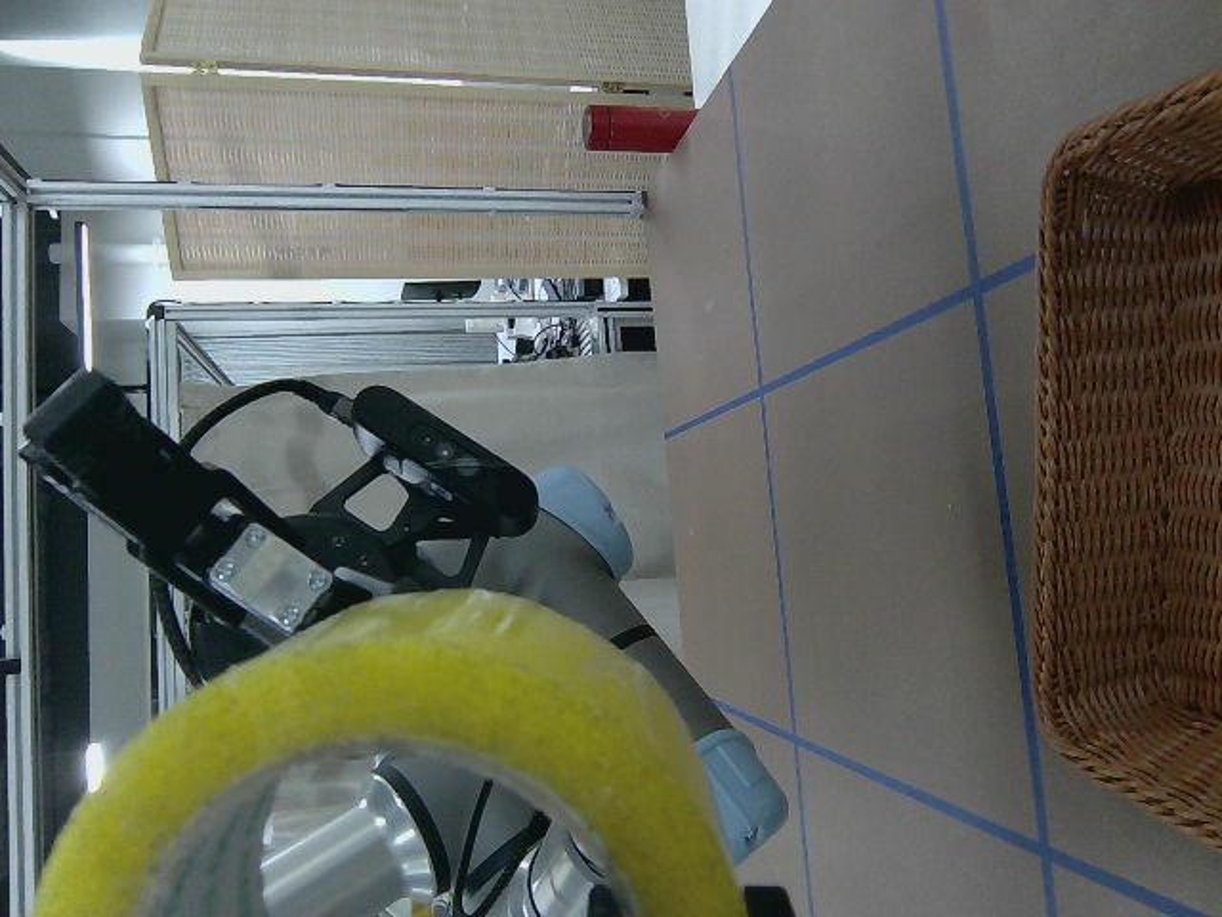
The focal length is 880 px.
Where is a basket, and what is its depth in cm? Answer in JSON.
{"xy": [1138, 476], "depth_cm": 48.4}
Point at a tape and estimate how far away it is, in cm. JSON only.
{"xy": [384, 740], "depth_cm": 10.1}
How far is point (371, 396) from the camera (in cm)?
36.3
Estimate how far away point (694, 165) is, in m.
1.223
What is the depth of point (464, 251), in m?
1.907
